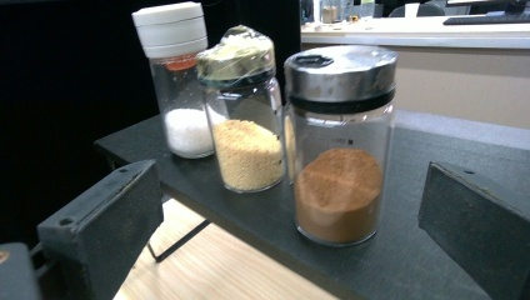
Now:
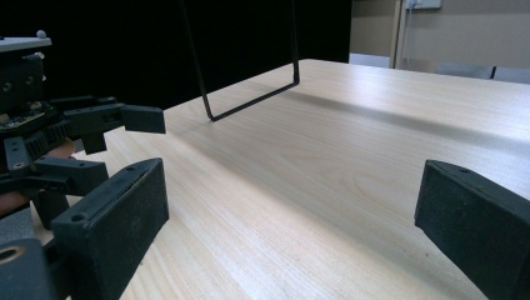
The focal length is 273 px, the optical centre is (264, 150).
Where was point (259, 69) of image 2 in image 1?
hidden
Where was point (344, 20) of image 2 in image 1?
hidden
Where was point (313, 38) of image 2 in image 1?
hidden
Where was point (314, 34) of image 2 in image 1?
hidden
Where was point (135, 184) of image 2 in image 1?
on the gripper
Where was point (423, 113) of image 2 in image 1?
hidden
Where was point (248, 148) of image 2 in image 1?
out of view
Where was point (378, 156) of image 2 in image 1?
out of view
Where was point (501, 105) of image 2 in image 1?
hidden
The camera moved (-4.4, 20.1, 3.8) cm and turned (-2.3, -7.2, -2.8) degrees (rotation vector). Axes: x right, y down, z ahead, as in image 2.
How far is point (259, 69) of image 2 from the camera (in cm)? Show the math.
Match in image 1: hidden, so can't triangulate
Depth ≈ 115.4 cm
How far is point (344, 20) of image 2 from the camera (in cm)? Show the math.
Match in image 1: hidden, so can't triangulate
Depth ≈ 120.7 cm
